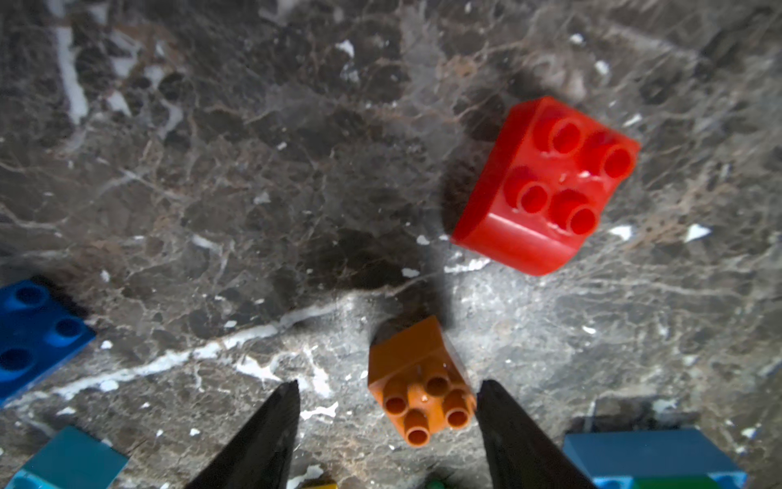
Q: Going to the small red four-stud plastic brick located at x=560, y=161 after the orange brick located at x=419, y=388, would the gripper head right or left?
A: right
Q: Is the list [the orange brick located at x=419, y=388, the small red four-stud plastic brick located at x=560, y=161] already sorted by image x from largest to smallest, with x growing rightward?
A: no
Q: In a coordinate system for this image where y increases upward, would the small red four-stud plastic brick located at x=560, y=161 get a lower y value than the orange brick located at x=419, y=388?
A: no
